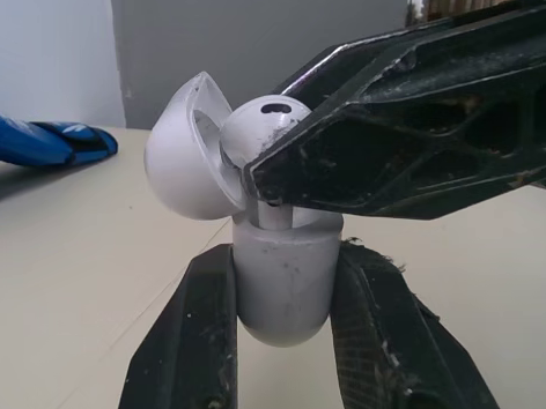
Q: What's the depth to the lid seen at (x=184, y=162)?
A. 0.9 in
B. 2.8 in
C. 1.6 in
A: B
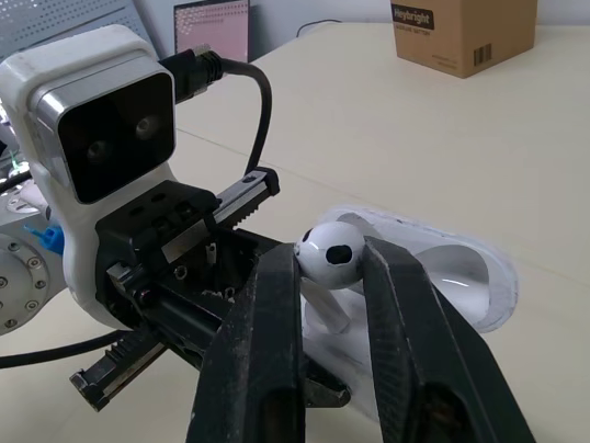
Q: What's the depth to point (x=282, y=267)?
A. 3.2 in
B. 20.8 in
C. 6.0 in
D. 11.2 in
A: A
